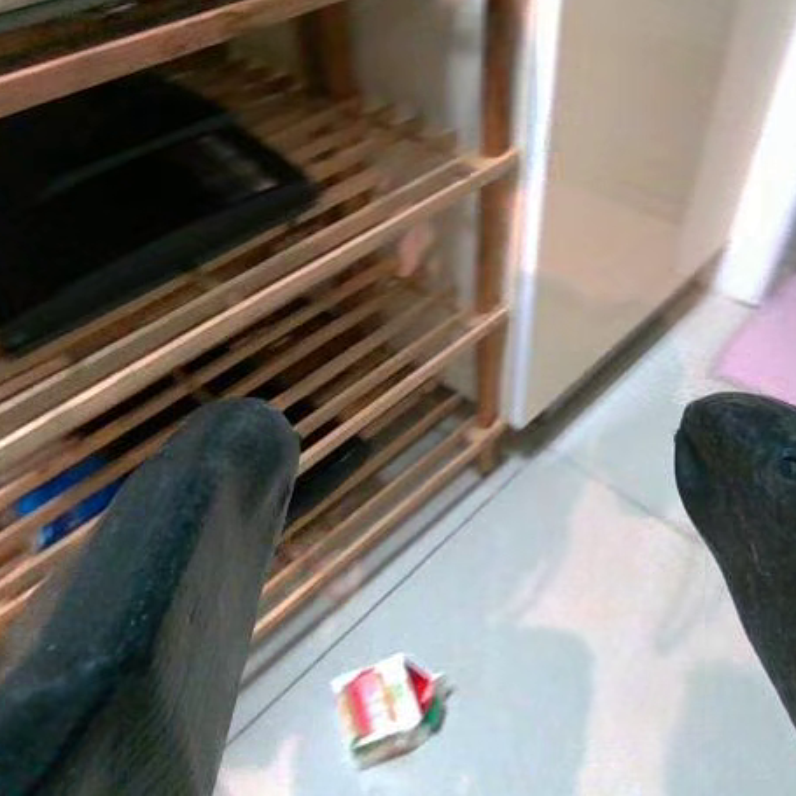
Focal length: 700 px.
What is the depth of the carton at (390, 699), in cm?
70.0
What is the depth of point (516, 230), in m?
0.716
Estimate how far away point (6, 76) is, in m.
0.325
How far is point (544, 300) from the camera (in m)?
0.782
